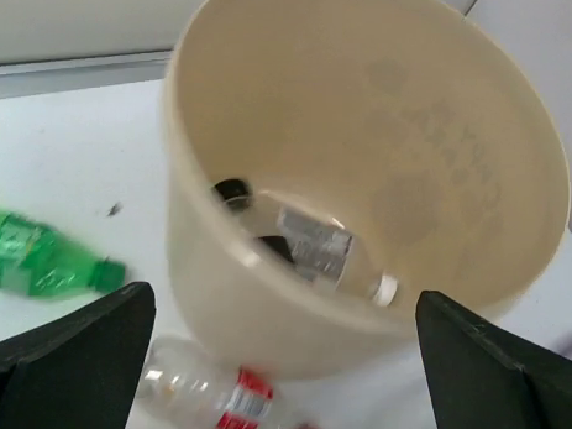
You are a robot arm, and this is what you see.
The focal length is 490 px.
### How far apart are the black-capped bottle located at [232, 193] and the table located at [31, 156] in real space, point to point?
Approximately 20.1 centimeters.

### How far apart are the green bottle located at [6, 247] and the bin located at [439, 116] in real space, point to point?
Approximately 33.8 centimeters.

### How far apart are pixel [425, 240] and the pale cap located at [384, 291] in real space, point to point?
Approximately 6.1 centimeters.

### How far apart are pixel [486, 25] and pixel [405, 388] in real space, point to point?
Approximately 53.5 centimeters.

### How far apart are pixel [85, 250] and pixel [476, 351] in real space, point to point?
Approximately 36.6 centimeters.

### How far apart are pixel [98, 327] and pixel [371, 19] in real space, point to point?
Approximately 30.6 centimeters.

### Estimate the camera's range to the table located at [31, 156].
It's roughly 46.0 centimeters from the lens.

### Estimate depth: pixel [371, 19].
Pixel [371, 19] sits about 34.9 centimeters away.

